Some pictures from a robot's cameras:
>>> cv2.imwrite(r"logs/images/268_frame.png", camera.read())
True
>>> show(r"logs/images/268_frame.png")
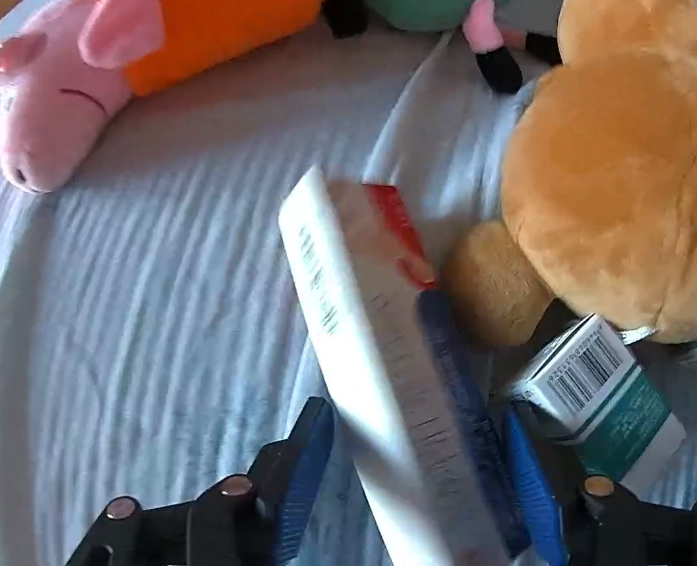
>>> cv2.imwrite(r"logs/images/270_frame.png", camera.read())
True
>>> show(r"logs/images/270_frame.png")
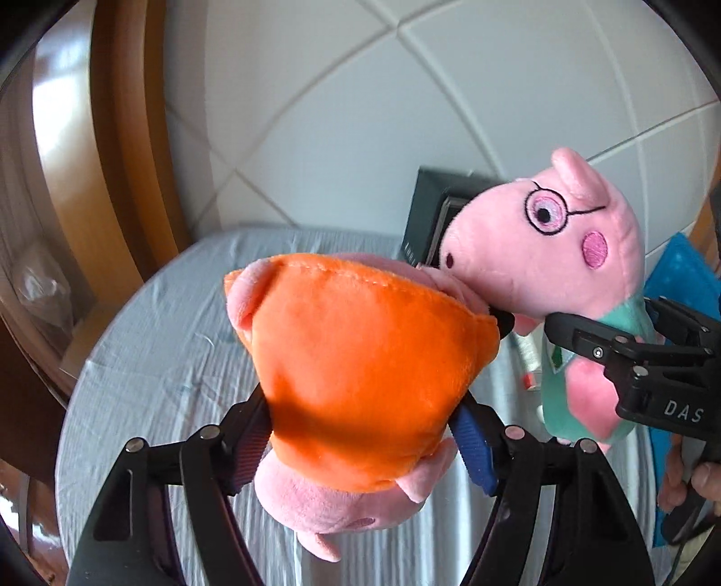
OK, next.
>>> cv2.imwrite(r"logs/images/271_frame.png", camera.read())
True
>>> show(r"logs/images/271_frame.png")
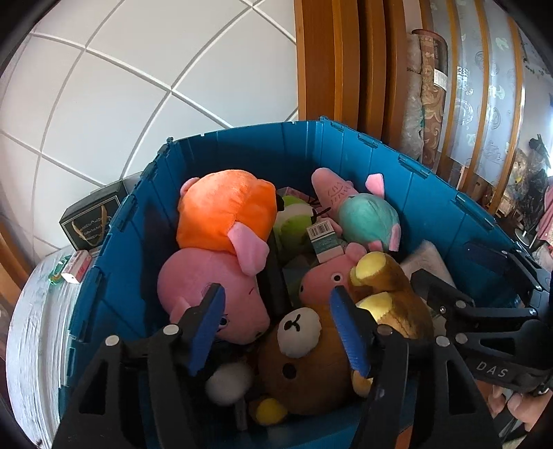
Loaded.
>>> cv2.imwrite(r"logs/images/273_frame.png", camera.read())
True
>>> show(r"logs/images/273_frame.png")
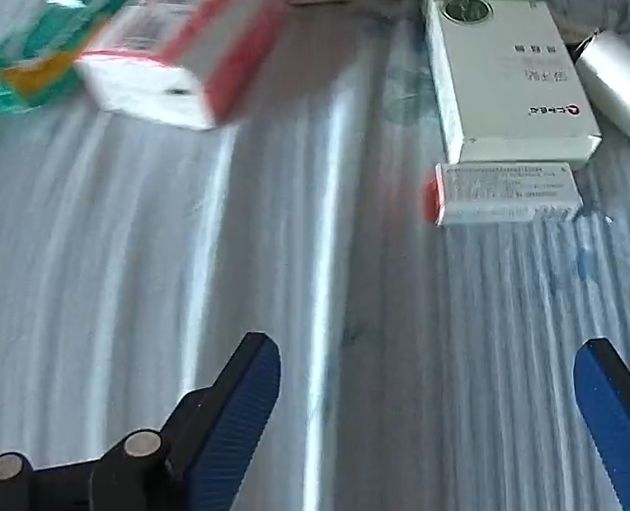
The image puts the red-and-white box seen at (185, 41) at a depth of 25 cm.
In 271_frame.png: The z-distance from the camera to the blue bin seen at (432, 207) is 23 cm.
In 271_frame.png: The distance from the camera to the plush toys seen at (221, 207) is 20 cm.
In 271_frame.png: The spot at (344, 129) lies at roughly 40 cm from the camera.
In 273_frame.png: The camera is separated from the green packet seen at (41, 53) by 30 cm.
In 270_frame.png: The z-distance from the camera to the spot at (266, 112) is 41 cm.
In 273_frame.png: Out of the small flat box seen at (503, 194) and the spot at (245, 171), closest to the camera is the small flat box seen at (503, 194).
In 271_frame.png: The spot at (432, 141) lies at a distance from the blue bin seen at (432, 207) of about 95 cm.
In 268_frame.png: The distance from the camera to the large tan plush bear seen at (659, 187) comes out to 8 cm.
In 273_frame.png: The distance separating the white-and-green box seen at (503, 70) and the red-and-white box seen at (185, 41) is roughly 17 cm.
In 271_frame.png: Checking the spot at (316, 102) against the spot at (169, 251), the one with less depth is the spot at (169, 251).
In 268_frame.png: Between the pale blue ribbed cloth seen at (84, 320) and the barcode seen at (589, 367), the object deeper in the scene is the pale blue ribbed cloth.
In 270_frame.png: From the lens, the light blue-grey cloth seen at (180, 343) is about 34 cm away.
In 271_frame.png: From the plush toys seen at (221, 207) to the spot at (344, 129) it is 34 cm.
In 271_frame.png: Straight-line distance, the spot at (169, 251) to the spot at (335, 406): 28 cm.
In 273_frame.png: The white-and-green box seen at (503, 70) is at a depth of 24 cm.
